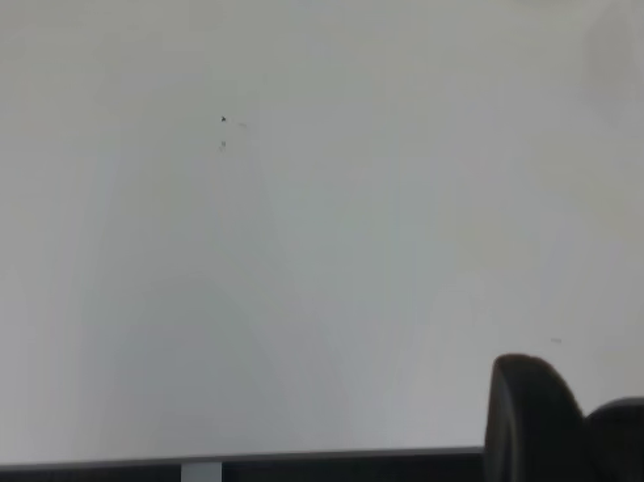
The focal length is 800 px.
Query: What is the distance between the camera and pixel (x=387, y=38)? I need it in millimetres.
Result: The depth is 601 millimetres.
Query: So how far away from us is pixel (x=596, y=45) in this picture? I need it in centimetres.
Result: Depth: 59.8 centimetres.
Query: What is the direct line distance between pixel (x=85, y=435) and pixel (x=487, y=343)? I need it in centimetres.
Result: Best guess: 24.5 centimetres.
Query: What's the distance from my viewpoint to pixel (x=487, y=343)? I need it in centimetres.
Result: Approximately 49.5 centimetres.
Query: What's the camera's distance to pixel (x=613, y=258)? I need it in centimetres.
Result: 52.2 centimetres or so.
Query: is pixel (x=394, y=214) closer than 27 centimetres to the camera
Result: No
